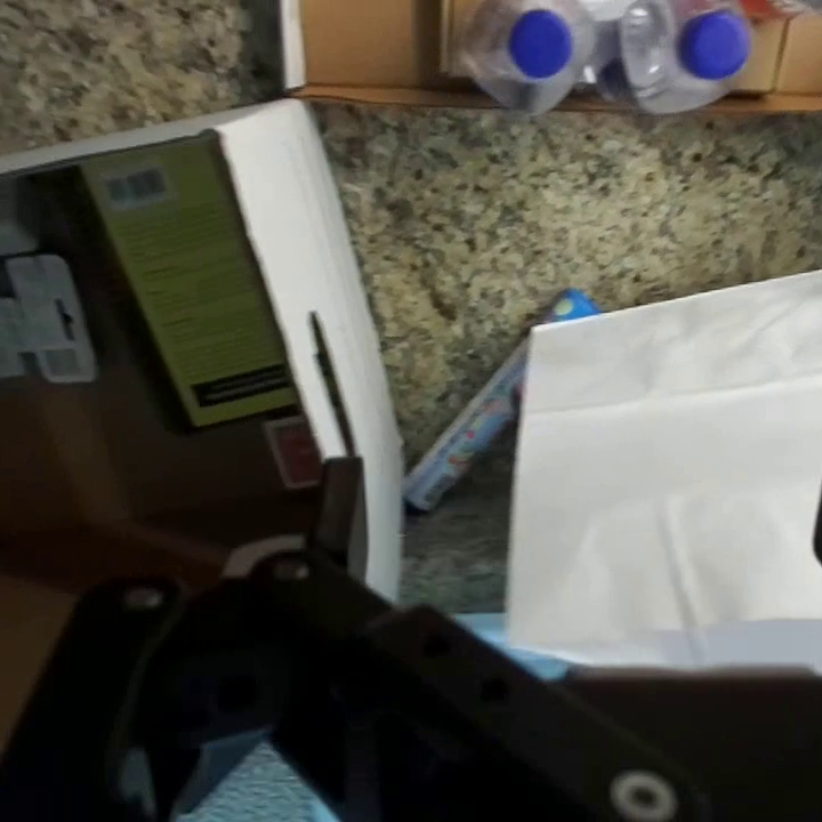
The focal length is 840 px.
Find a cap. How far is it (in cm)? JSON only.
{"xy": [540, 43], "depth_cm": 39.2}
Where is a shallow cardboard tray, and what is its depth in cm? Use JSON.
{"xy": [379, 51], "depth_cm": 58.2}
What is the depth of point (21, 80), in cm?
59.0
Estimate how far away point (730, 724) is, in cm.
8.9
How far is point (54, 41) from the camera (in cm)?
58.0
